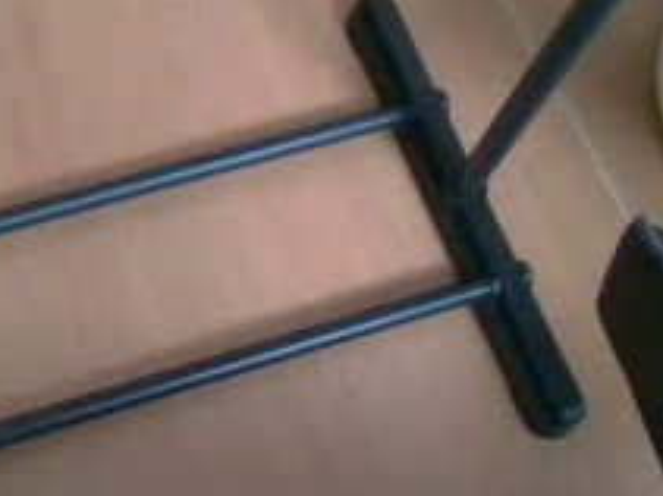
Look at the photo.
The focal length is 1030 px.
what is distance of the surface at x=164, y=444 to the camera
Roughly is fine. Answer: 0.76 m
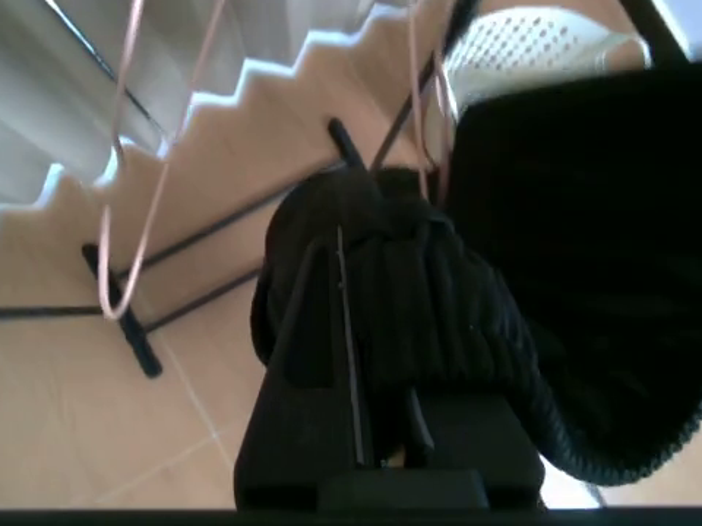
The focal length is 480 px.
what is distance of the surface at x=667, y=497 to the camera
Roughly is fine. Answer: 1.36 m
